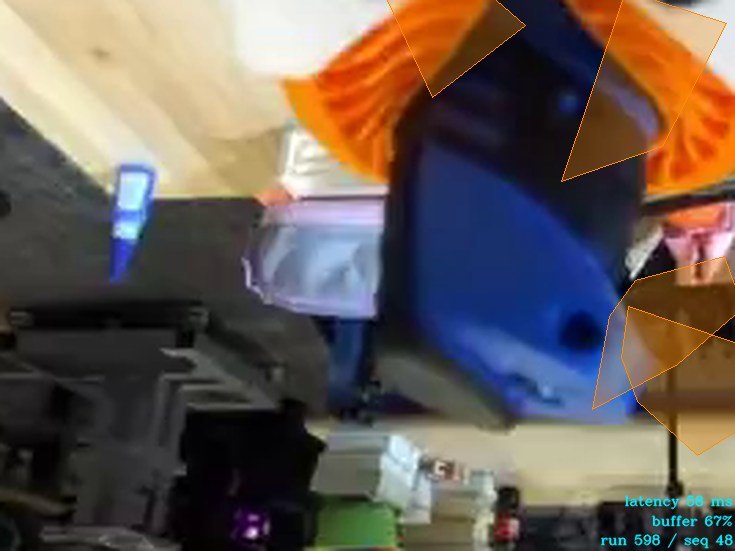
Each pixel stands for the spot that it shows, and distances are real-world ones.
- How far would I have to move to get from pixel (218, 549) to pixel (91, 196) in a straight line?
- 1.97 meters
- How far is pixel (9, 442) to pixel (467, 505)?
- 2.34 meters
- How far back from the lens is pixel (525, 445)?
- 2.38 meters
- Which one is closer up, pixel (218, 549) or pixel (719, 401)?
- pixel (719, 401)
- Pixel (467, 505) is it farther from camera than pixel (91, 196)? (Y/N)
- N
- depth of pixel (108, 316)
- 4.02 meters
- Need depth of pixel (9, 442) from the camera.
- 4.27 meters
